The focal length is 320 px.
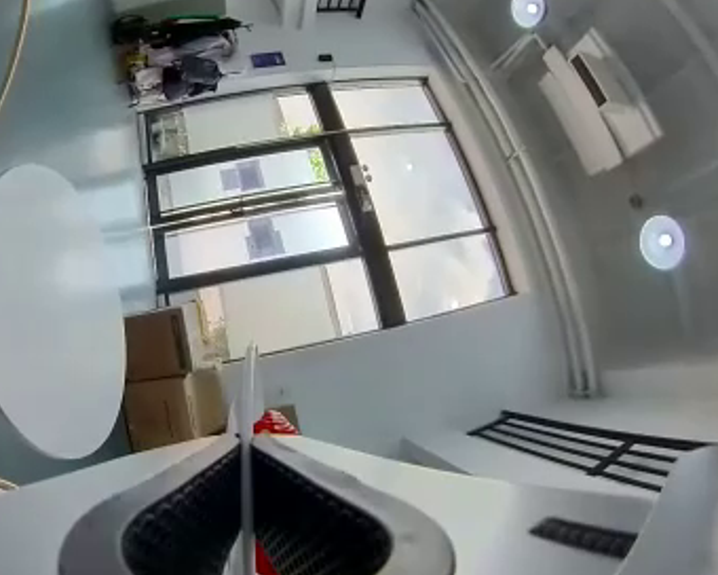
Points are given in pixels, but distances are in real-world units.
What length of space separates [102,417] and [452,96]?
5.284 meters

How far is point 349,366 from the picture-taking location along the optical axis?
3.198 meters

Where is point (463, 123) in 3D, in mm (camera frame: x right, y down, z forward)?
(1563, -2230, 4378)

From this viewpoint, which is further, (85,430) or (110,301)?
(110,301)

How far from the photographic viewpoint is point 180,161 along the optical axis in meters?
3.170

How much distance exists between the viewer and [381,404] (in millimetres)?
3247

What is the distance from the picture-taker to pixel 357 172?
3920mm

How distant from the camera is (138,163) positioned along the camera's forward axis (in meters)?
2.866

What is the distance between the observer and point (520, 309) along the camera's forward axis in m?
4.053

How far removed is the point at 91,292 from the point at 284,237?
315.6cm

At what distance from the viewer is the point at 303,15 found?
3.605m

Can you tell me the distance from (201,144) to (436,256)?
3217mm

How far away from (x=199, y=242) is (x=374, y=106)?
311.4 cm

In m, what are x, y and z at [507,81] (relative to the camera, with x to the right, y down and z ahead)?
(2.407, -2.961, 4.432)

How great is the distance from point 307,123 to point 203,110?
1382mm

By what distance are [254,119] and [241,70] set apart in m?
0.643

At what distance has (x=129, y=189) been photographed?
245.1cm

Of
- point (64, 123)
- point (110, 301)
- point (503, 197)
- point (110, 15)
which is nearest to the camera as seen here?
point (110, 301)

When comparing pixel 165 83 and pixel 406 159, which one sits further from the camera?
pixel 406 159

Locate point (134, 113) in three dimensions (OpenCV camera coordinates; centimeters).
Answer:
(-256.8, -220.1, 289.9)

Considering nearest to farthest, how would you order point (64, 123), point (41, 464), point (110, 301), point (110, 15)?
1. point (110, 301)
2. point (41, 464)
3. point (64, 123)
4. point (110, 15)

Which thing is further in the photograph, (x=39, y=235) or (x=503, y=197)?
(x=503, y=197)

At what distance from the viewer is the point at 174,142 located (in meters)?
3.256
